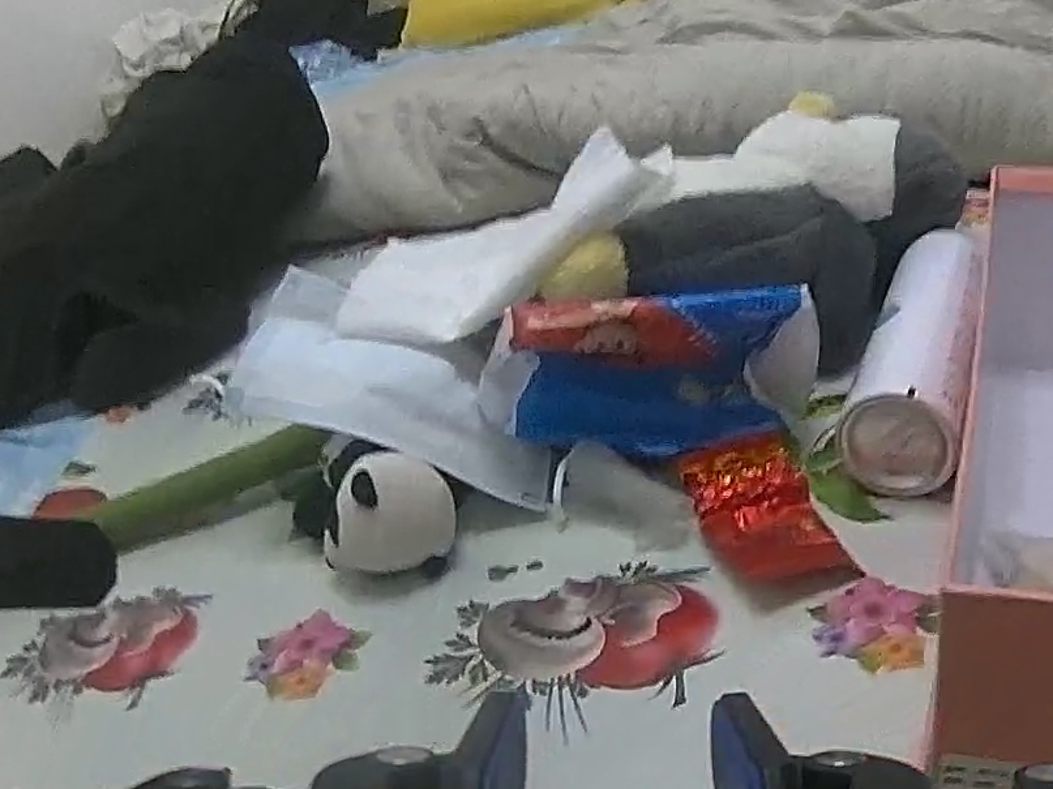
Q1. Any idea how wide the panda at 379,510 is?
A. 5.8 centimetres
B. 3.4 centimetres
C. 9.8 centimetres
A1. A

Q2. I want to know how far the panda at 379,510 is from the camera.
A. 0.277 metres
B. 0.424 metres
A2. B

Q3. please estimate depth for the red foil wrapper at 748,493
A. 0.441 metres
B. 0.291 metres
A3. A

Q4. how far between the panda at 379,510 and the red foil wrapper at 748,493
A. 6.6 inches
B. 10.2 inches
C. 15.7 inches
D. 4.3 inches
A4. A

